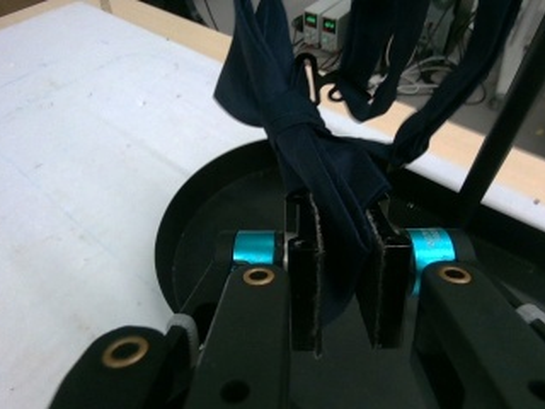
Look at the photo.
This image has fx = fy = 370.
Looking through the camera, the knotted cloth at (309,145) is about 0.10 m away.
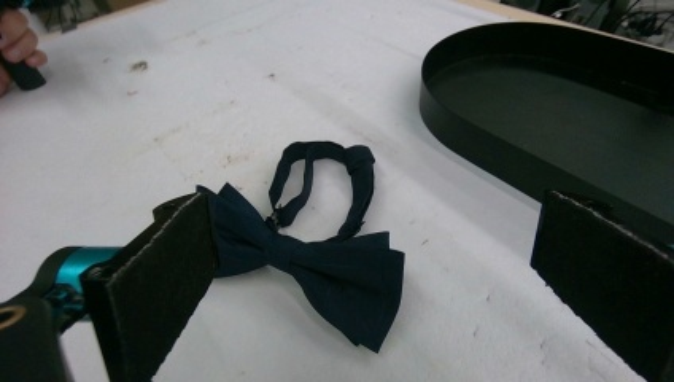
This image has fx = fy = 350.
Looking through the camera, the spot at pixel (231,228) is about 0.18 m away.
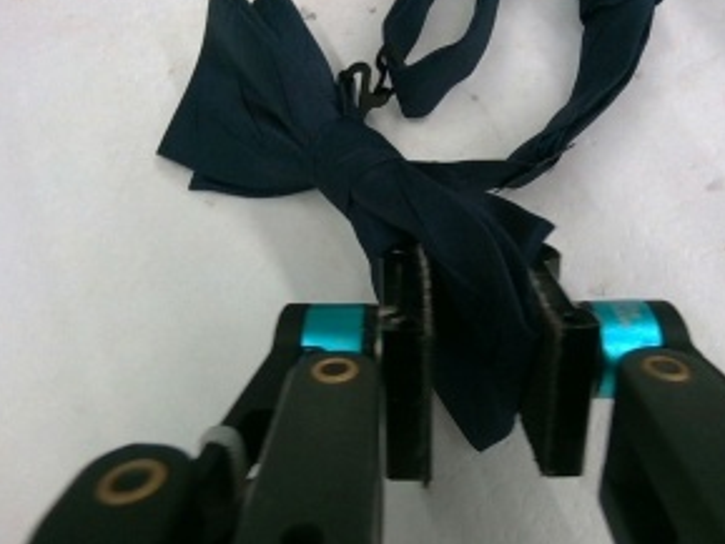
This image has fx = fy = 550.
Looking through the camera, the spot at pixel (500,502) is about 0.11 m away.
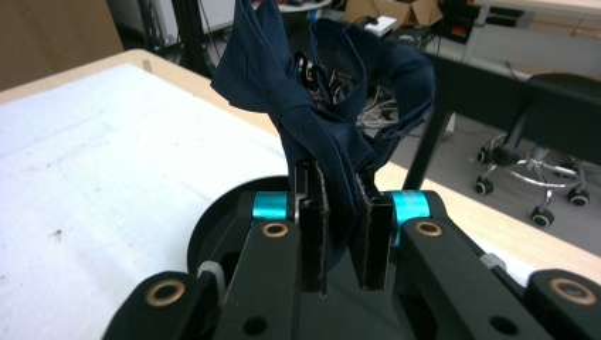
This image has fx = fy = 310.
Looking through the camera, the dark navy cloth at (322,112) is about 0.11 m away.
